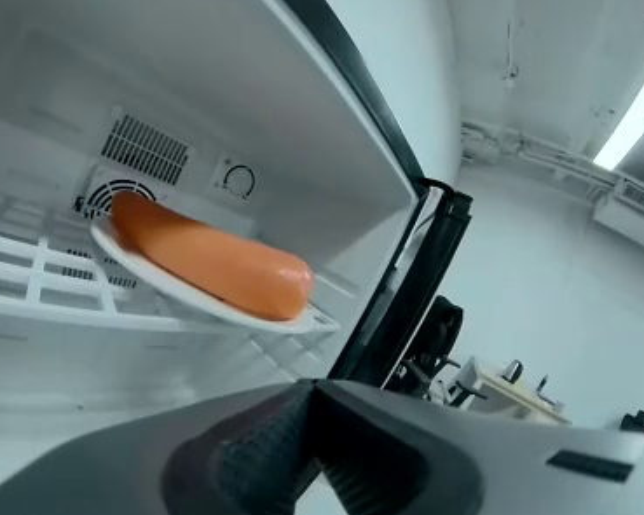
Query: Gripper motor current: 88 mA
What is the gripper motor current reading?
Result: The gripper motor current is 88 mA.
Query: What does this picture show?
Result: A long orange object, which looks like a toy sausage or carrot, rests on a white plate on a wire-style shelf inside an open fridge or freezer, with a gripper in the foreground.
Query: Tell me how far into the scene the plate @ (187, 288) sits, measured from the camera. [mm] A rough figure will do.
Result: Its depth is about 154 mm.
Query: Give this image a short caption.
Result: Orange object on a plate in an open fridge
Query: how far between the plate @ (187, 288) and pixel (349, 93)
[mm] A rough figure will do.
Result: Around 154 mm, point to point.
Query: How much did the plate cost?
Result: Can't tell from the photo.
